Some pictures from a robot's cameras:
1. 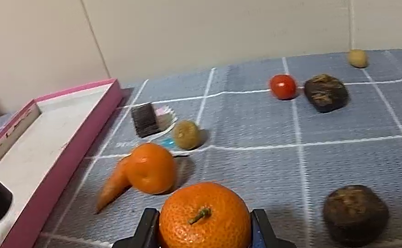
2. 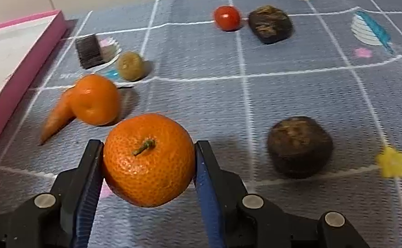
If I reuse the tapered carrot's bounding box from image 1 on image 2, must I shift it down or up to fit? up
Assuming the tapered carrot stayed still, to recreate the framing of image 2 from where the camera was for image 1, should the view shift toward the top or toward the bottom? toward the bottom
